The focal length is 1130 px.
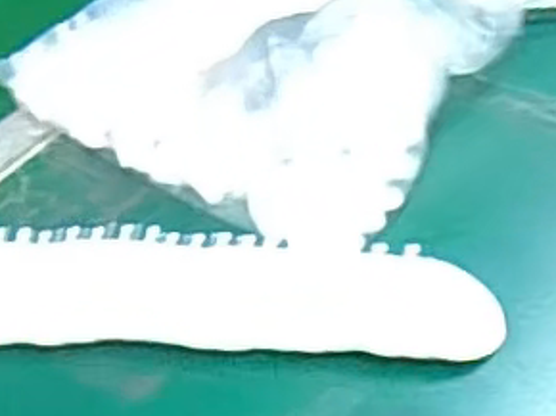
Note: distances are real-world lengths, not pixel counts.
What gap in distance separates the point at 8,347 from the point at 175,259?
0.090 metres

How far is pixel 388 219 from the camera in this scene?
2.023 ft

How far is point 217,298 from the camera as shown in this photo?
0.543 metres

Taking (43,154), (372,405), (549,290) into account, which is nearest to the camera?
(372,405)

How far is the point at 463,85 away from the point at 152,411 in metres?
0.304

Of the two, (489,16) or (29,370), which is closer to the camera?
(29,370)

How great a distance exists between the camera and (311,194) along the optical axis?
629mm

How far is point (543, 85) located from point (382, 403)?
0.285 m

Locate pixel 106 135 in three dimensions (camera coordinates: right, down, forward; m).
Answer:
(-0.101, -0.043, 0.658)

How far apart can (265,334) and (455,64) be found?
0.773 feet

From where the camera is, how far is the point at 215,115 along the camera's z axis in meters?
0.659

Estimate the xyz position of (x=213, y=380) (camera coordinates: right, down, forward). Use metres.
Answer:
(-0.030, 0.079, 0.525)

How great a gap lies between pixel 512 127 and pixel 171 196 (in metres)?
0.213

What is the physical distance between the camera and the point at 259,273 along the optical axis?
552 millimetres

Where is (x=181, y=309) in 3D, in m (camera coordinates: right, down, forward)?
(-0.046, 0.049, 0.541)

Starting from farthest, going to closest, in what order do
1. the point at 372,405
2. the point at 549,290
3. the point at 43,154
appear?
the point at 43,154 > the point at 549,290 > the point at 372,405

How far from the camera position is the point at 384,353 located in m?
0.541

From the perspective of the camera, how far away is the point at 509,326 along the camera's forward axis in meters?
0.557

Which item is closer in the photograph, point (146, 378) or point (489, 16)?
point (146, 378)

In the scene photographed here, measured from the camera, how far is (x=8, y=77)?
0.696 m

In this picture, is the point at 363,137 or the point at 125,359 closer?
the point at 125,359

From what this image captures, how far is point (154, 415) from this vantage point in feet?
1.664

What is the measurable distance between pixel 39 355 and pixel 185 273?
3.14 inches
